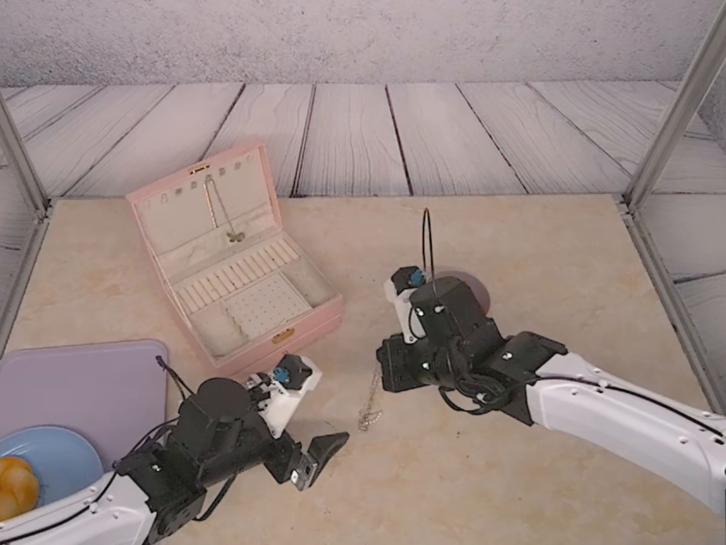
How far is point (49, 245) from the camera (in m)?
1.180
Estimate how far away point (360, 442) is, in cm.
91.6
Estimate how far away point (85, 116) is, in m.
1.126
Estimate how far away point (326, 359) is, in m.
1.001
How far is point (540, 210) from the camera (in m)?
1.226
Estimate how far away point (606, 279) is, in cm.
110.9
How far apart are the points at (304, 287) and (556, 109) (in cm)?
54.9
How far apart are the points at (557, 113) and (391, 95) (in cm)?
30.2
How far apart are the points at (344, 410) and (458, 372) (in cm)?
33.3
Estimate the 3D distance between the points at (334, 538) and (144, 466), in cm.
32.3
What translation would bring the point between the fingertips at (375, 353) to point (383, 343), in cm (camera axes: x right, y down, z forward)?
-0.2, -3.1, -10.3
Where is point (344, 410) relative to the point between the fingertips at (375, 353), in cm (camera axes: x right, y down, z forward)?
-3.6, 10.0, 8.7
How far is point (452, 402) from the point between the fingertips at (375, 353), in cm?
14.7
